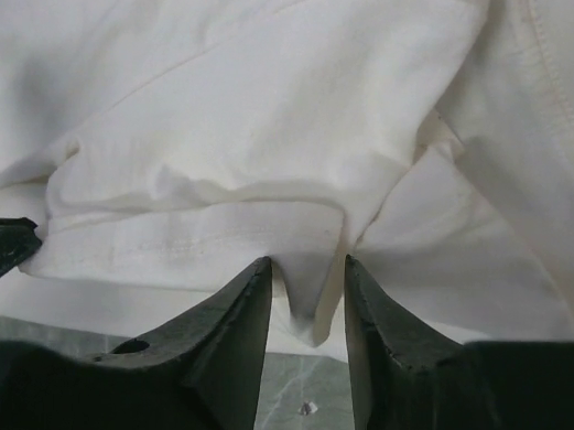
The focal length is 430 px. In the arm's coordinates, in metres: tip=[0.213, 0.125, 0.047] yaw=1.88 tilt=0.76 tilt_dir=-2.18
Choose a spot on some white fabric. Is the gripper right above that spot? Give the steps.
White fabric: at (194, 116)
Where the gripper would land: (312, 265)
Offset right in the picture ~ -0.069 m
Offset up in the picture ~ 0.048 m
Picture right, in the arm's axes = (cos(yaw), sin(yaw)) = (cos(1.88), sin(1.88)) = (-0.304, 0.953)
Picture up, in the arm's axes = (-sin(yaw), cos(yaw)) = (-0.953, -0.304)
Move = offset right * picture right + offset up * picture up = -0.069 * (-0.304, 0.953) + 0.048 * (-0.953, -0.304) = (-0.025, -0.080) m
New position = tip + move = (0.213, 0.125) + (-0.025, -0.080) = (0.188, 0.045) m
Length of the move = sqrt((-0.025)**2 + (-0.080)**2) = 0.084 m
Lined up (within 0.02 m)? 0.084 >= 0.02, so no
